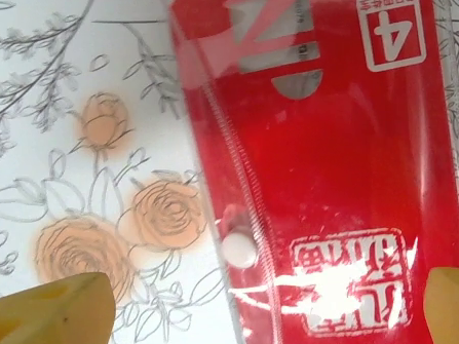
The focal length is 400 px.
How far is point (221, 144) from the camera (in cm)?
13.0
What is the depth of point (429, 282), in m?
0.093
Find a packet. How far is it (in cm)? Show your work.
Position in the image: (334, 126)
Edge pixels: (209, 188), (451, 155)
Apparent size = √((451 − 209)² + (188 − 155)²) = 244 px
True size ≈ 7.8 cm
Distance = focal length × true size / apparent size = 400 × 7.8 / 244 = 12.8 cm
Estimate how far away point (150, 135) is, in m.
0.137
